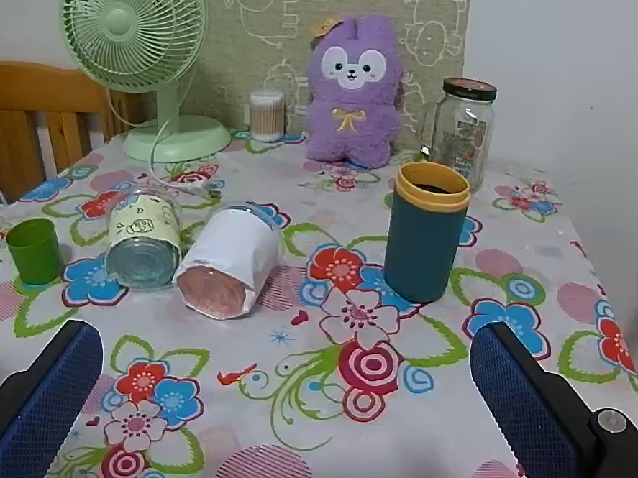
Based on the photo, the length of the cup at (431, 196) is estimated at five inches.
